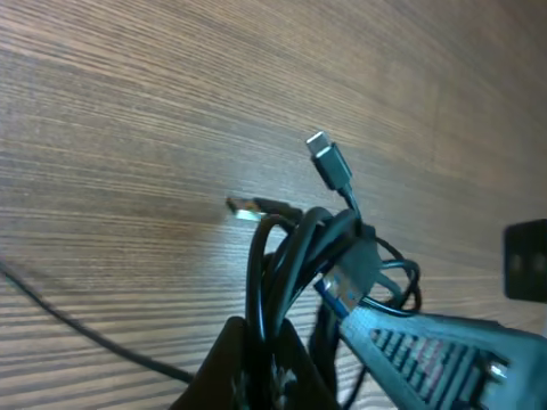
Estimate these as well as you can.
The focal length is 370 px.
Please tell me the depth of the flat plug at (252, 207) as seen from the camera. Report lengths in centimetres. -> Roughly 27 cm from the viewpoint.
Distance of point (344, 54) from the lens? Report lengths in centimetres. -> Point (344, 54) sits about 33 cm away.
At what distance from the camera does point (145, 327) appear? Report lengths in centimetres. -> 23 cm or so.
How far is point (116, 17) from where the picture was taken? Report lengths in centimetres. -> Close to 21 cm.
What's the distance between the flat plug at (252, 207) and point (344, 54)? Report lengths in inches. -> The distance is about 7 in.
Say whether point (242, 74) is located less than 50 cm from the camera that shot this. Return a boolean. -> true
